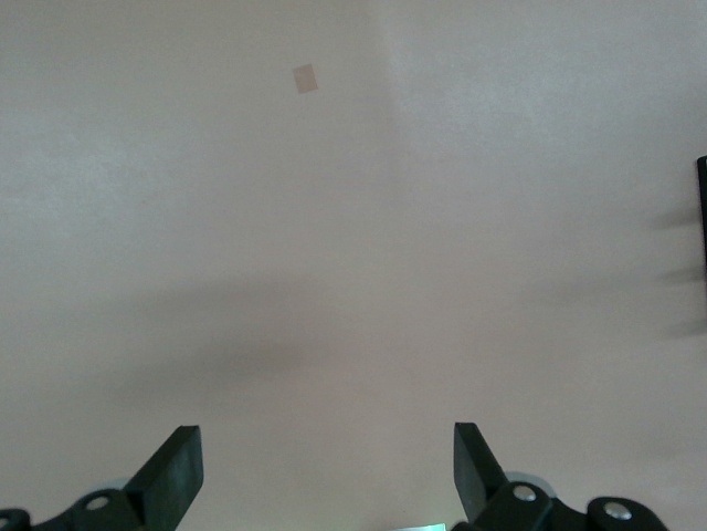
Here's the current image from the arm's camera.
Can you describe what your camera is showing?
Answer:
A mostly bare, pale surface with soft shadows, a small beige-pink patch near the top, a dark object at the right edge, a bit of pale green at the bottom, and two black gripper fingers.
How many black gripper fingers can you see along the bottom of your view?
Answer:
Two.
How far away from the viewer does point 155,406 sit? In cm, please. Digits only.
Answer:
58.6
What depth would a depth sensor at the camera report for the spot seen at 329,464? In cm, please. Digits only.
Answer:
60.4
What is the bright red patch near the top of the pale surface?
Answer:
The patch there is beige-pink, not bright red.
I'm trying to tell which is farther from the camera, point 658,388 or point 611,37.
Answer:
point 658,388
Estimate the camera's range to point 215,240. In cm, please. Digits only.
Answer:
54.3
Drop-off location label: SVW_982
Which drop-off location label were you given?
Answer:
SVW_982
